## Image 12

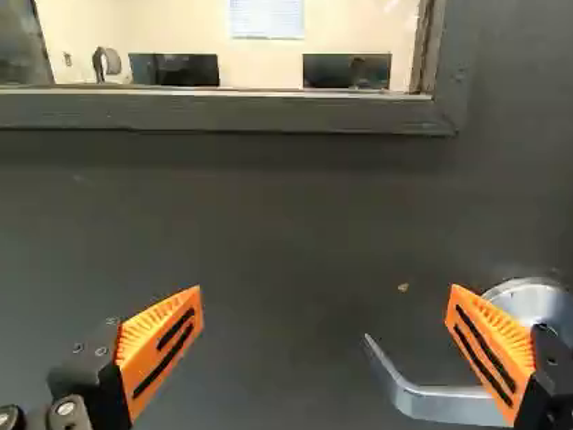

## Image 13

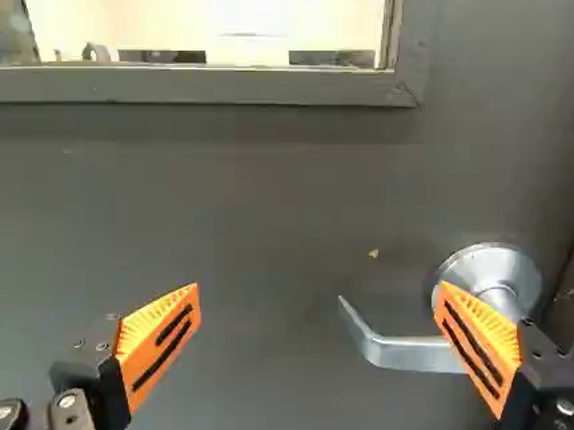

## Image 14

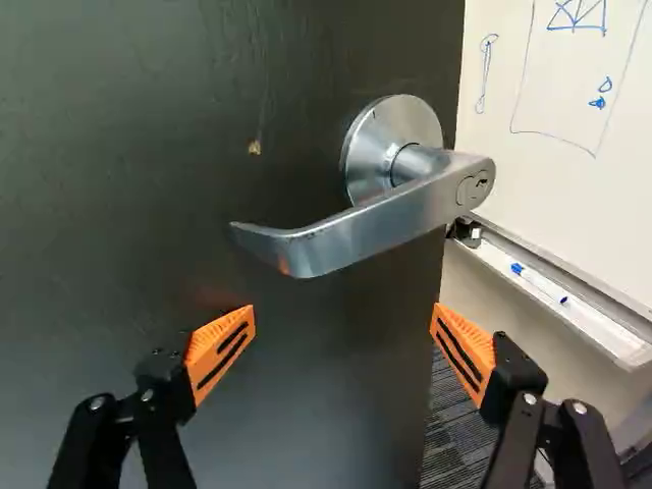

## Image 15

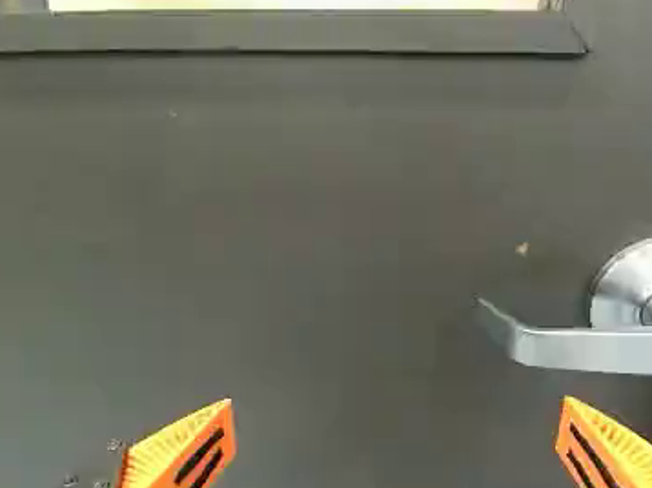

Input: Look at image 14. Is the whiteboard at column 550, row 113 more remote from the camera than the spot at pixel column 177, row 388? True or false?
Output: true
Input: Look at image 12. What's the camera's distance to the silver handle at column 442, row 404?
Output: ~186 mm
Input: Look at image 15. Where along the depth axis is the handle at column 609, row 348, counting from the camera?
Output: ~216 mm
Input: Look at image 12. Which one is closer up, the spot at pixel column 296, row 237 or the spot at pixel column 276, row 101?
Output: the spot at pixel column 276, row 101
